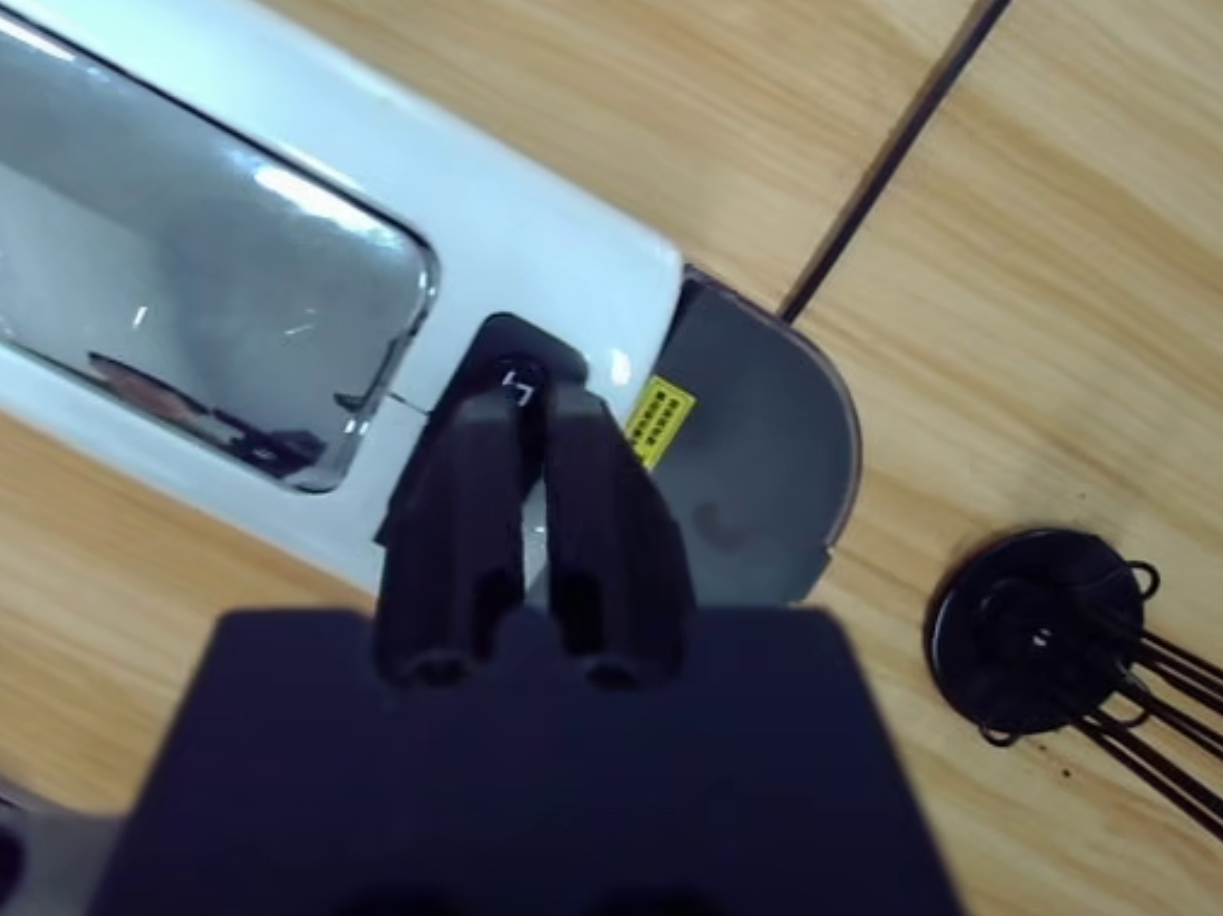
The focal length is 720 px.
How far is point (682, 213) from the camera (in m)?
0.333
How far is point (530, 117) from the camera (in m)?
0.326
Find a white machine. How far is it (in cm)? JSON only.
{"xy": [51, 165], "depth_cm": 11.8}
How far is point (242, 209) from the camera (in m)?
0.119
